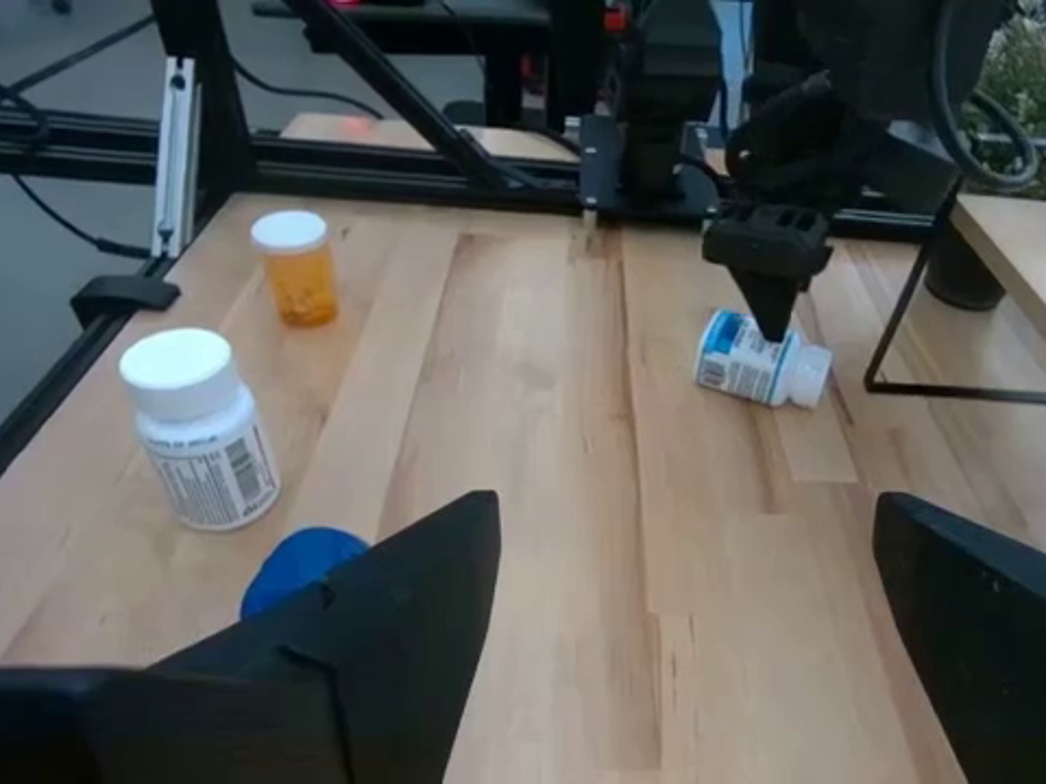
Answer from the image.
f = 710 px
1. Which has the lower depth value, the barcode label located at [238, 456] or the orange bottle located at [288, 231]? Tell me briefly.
The barcode label is closer.
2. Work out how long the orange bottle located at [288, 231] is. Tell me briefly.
That's around 0.072 metres.
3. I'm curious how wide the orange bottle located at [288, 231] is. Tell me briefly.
About 0.039 metres.
